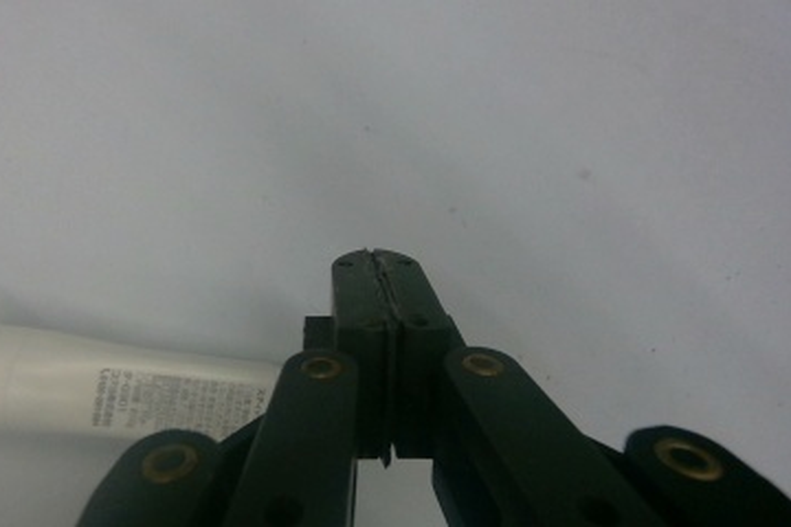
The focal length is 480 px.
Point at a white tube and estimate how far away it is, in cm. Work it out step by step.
Position in the image: (1, 378)
Endpoints: (90, 434), (93, 342)
Apparent span = √((93 - 90)² + (434 - 342)²) = 92 px
Actual span ≈ 2.1 cm
Depth = focal length × actual span / apparent span = 480 × 2.1 / 92 = 11.0 cm
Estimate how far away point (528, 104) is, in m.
0.156
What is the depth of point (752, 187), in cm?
16.7
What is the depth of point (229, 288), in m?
0.133
